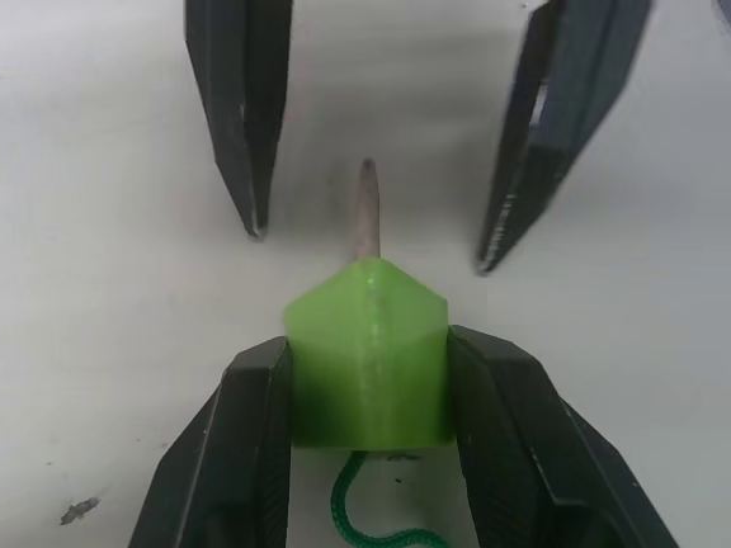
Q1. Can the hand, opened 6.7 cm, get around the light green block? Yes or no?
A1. yes

